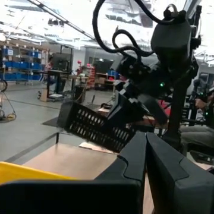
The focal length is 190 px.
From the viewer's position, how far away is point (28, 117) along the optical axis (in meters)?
4.328

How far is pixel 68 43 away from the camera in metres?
5.857

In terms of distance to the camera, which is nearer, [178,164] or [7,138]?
[178,164]

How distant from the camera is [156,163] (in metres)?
0.076

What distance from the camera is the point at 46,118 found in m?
4.365

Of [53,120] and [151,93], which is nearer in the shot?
[151,93]

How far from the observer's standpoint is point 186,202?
49 millimetres

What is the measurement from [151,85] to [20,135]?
332.1 cm

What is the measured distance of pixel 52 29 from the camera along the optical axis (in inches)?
223.75

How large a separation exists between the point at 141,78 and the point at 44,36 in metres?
5.995

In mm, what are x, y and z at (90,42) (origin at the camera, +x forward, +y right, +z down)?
(5790, -462, -1904)

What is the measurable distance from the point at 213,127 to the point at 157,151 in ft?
6.791

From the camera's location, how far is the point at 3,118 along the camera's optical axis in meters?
3.939

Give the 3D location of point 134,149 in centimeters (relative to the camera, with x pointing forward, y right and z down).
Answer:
(7.9, 1.1, 1.8)

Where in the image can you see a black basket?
(97,126)

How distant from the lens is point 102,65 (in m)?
5.847

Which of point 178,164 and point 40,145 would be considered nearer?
point 178,164

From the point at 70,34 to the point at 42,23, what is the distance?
0.776 m
